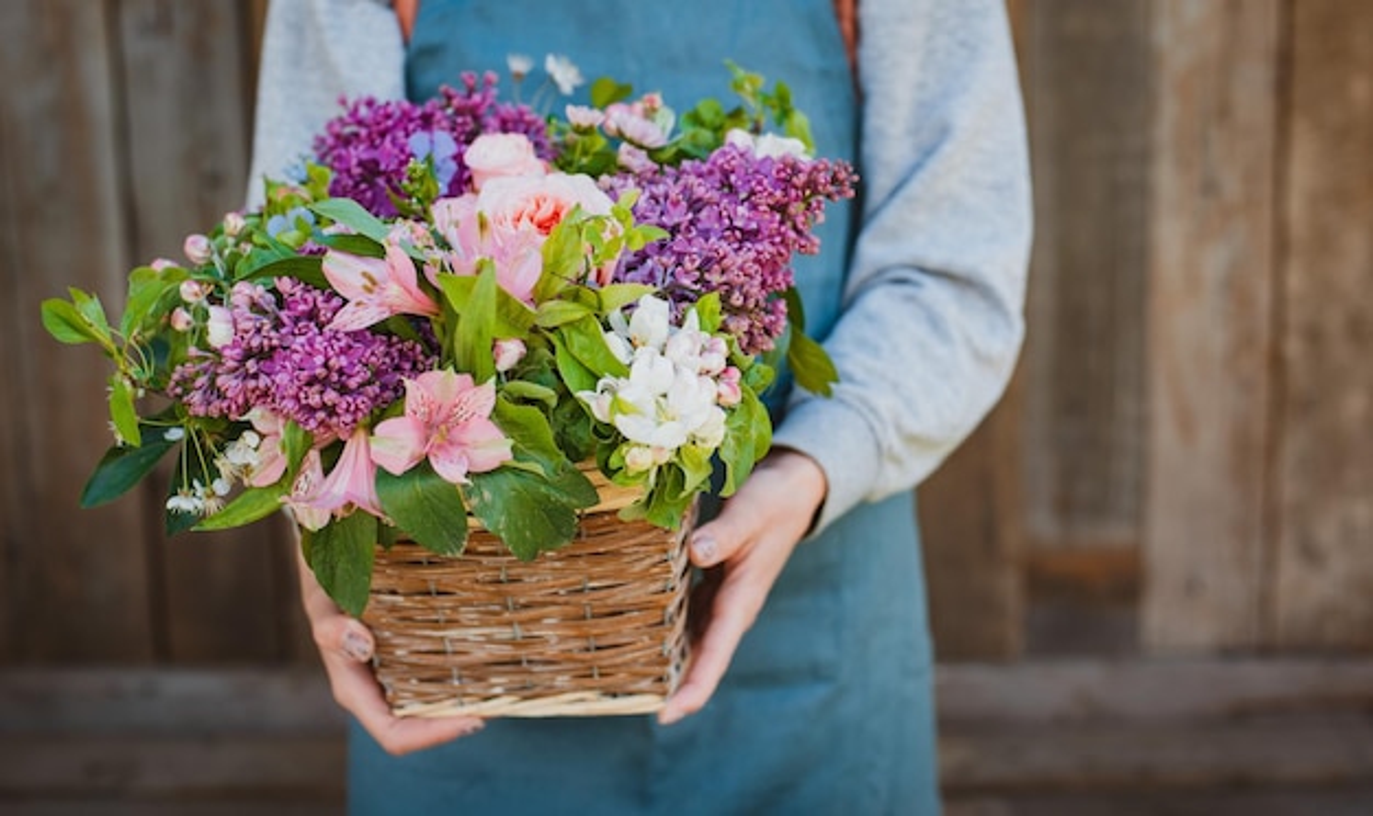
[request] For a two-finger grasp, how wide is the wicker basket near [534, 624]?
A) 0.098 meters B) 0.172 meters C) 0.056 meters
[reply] B)
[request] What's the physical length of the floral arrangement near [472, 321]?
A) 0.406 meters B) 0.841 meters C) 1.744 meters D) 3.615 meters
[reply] A)
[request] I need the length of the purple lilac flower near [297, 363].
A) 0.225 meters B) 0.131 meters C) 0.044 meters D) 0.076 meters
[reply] B)
